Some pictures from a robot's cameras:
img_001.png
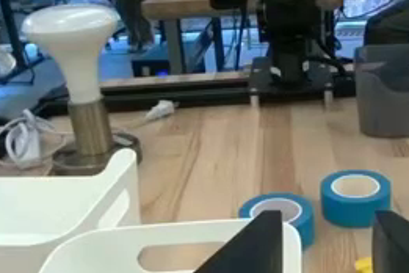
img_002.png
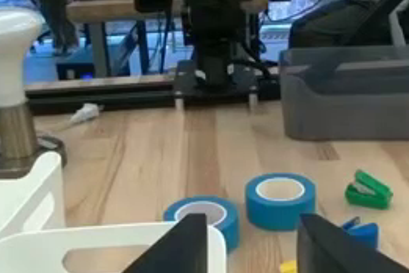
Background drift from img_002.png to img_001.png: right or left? right
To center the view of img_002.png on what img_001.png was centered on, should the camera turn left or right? left
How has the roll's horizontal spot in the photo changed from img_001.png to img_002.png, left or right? left
